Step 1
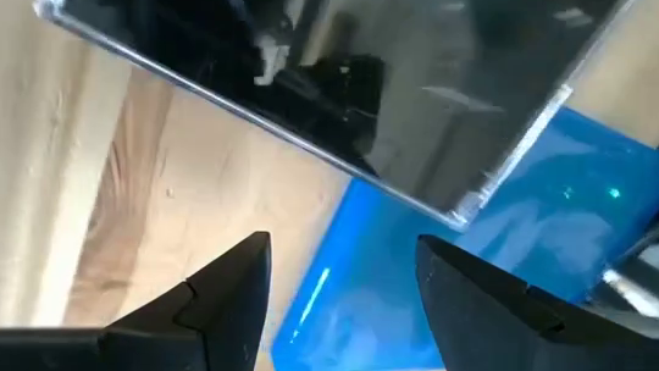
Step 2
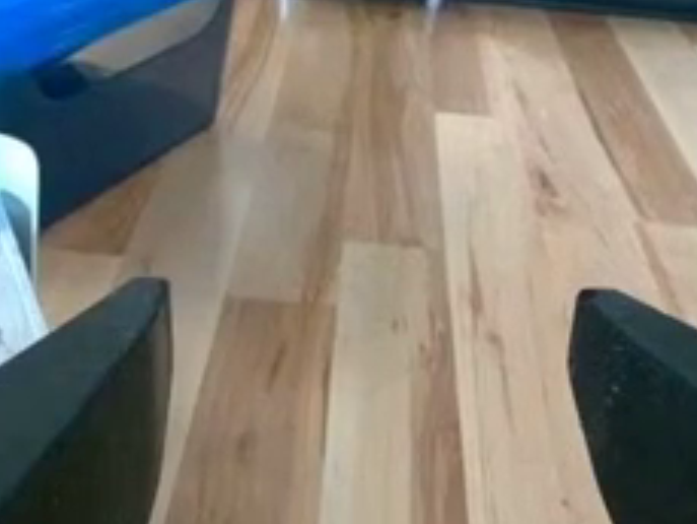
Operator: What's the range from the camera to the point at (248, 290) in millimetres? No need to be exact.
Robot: approximately 396 mm
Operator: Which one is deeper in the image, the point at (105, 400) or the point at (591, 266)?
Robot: the point at (591, 266)
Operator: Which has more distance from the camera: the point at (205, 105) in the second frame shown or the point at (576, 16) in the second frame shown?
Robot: the point at (576, 16) in the second frame shown
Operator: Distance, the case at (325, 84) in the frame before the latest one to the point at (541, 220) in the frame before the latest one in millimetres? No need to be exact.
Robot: approximately 131 mm
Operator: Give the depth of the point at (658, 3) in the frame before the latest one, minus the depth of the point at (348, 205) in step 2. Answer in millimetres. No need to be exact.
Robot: -295 mm
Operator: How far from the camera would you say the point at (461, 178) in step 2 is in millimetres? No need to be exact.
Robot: approximately 491 mm
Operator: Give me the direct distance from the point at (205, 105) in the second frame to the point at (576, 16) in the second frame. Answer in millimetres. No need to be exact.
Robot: approximately 337 mm
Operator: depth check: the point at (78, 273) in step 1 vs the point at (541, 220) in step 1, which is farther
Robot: the point at (541, 220) in step 1
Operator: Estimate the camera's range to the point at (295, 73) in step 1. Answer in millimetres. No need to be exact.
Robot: approximately 113 mm
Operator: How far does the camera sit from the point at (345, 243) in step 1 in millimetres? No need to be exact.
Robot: approximately 151 mm
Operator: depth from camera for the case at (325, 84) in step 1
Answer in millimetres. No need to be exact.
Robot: approximately 117 mm
